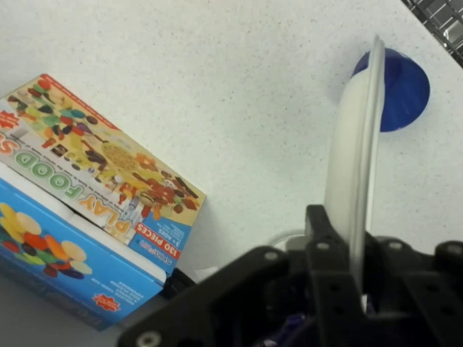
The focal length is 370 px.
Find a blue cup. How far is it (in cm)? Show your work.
Position in the image: (405, 75)
Endpoints: (404, 126), (408, 58)
Span in pixels = √((408 − 404)² + (126 − 58)²) = 68 px
Physical span ≈ 6.8 cm
Depth = focal length × physical span / span in pixels = 370 × 6.8 / 68 = 37.0 cm
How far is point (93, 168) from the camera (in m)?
0.467
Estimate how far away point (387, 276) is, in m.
0.107
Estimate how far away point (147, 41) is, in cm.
45.5
